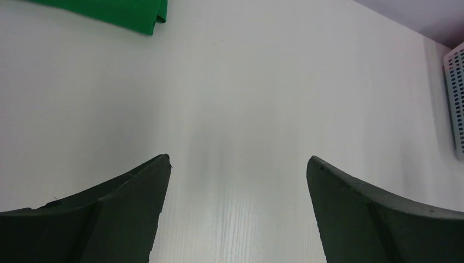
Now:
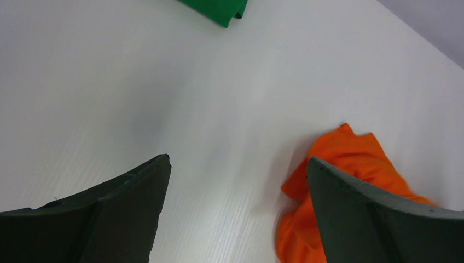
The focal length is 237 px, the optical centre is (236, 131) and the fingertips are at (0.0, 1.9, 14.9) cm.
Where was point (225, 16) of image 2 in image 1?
[146, 24]
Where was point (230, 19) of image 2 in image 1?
[153, 26]
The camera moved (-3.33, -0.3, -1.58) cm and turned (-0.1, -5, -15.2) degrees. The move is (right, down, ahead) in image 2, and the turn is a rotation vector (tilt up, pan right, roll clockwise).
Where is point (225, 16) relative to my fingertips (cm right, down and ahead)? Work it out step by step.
In image 1: (146, 24)
Lens distortion: small
Without the rotation = (146, 24) rotated by (0.1, 5, 15.2) degrees = (199, 9)
Shift in x = 199 - 225 = -26 px
Pixels from centre = 199 - 236 = -37 px
Depth = (focal length * move right - pixels from centre * move ahead) / shift = (237 * (-3.33) - (-37) * (-1.58)) / (-26) = (-789.21 - 58.46) / (-26) = -847.67 / (-26) = 32.6 cm
Right of the camera = (x - centre x) * depth / focal length = (225 - 236) * 32.6 / 237 = -1.5 cm
Down from the camera = (y - centre y) * depth / focal length = (16 - 131) * 32.6 / 237 = -15.8 cm
From the fingertips = (right, down, depth) - fingertips = (-1.5, -15.8, 32.6) - (0.0, 1.9, 14.9) = (-1.5, -17.7, 17.7) cm
Between the fingers? no
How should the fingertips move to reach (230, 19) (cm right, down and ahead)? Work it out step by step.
In image 1: (153, 26)
Lens distortion: small
Without the rotation = (153, 26) rotated by (0.1, 5, 15.2) degrees = (205, 13)
Shift in x = 205 - 230 = -25 px
Pixels from centre = 205 - 236 = -31 px
Depth = (focal length * move right - pixels from centre * move ahead) / shift = (237 * (-3.33) - (-31) * (-1.58)) / (-25) = (-789.21 - 48.98) / (-25) = -838.19 / (-25) = 33.5 cm
Right of the camera = (x - centre x) * depth / focal length = (230 - 236) * 33.5 / 237 = -0.8 cm
Down from the camera = (y - centre y) * depth / focal length = (19 - 131) * 33.5 / 237 = -15.8 cm
From the fingertips = (right, down, depth) - fingertips = (-0.8, -15.8, 33.5) - (0.0, 1.9, 14.9) = (-0.8, -17.7, 18.6) cm
Between the fingers? no
